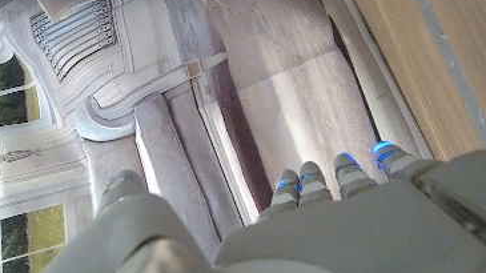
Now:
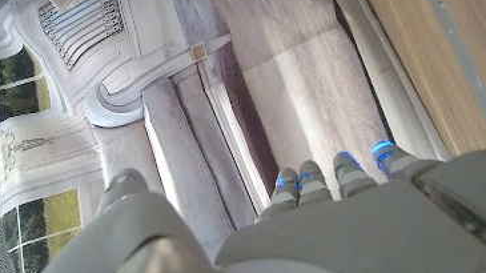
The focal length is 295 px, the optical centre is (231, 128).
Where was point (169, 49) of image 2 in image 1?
[163, 65]
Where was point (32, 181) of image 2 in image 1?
[17, 195]
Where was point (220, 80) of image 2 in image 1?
[214, 98]
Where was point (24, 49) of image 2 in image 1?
[15, 58]
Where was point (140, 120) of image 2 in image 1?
[131, 135]
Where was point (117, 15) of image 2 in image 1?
[111, 27]
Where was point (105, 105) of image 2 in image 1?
[96, 119]
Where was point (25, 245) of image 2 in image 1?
[5, 263]
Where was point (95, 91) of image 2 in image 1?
[85, 103]
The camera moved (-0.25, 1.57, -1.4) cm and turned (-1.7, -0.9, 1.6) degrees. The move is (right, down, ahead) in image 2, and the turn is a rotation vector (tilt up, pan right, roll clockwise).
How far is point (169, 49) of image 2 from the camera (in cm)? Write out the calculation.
In image 1: (163, 65)
Lens distortion: small, but non-square pixels can throw off triangulation
Depth by eye ≈ 51.8 cm
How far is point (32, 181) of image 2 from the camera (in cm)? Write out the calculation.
In image 1: (17, 195)
Lens distortion: small, but non-square pixels can throw off triangulation
Depth by eye ≈ 63.6 cm
